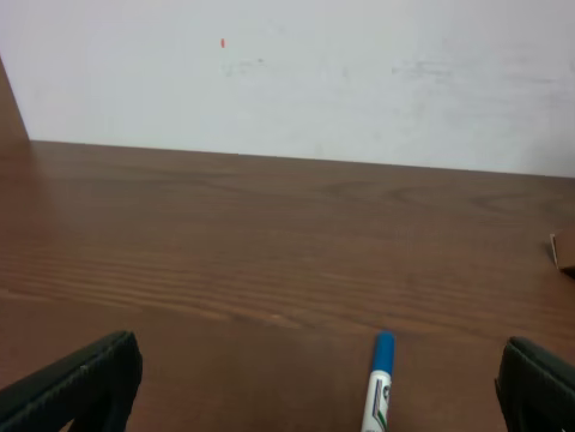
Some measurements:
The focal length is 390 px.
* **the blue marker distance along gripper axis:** 0.121 m
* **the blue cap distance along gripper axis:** 0.161 m
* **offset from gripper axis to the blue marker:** right 0.044 m, down 0.146 m
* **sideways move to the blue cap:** right 0.053 m
